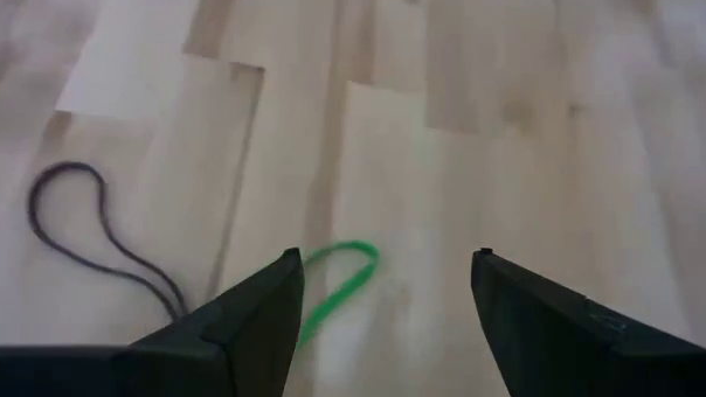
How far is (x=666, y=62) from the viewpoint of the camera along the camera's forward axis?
0.254 meters

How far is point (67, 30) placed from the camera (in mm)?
187

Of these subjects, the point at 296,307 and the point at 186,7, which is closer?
the point at 296,307

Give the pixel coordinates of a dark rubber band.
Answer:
(96, 237)

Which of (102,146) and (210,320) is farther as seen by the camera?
(102,146)

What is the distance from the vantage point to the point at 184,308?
0.486 ft

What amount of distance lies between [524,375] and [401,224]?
0.102m

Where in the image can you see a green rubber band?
[345,287]

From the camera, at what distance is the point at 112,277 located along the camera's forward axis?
14.8cm

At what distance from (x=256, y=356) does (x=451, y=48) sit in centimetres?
21.1

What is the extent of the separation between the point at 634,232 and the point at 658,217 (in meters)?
0.021

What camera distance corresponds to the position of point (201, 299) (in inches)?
5.93

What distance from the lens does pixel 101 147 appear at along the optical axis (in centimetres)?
16.7

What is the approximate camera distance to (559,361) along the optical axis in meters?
0.067

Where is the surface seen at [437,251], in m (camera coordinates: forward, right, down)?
(0.175, 0.039, 0.025)

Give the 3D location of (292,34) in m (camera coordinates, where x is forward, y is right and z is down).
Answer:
(0.210, -0.033, -0.091)

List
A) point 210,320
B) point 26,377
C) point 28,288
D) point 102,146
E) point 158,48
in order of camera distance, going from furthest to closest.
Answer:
point 158,48
point 102,146
point 28,288
point 210,320
point 26,377

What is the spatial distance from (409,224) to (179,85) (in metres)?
0.131

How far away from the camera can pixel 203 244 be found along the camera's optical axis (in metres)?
0.159
